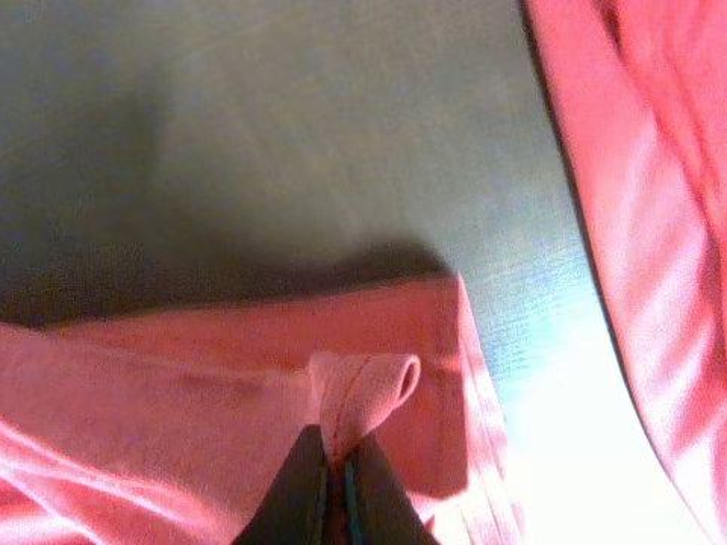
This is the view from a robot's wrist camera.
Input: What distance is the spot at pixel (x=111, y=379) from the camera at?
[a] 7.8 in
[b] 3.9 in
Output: a
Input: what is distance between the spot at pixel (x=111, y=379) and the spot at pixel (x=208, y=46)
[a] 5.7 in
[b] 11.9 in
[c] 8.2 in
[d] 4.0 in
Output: a
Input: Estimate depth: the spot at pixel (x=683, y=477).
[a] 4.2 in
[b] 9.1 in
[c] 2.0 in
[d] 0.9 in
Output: b
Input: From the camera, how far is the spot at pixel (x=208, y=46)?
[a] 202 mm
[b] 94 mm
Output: a
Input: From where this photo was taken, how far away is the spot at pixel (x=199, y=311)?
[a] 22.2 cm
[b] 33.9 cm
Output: a
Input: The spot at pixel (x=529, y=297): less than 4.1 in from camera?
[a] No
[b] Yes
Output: a
